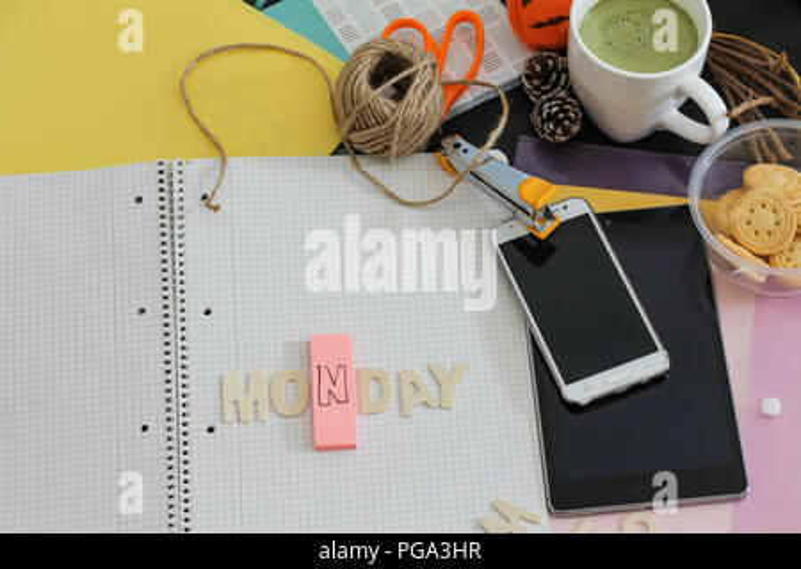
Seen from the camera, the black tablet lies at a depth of 38 inches.
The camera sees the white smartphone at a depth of 38 inches.
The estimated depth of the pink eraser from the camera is 38 inches.
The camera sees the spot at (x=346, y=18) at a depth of 41 inches.
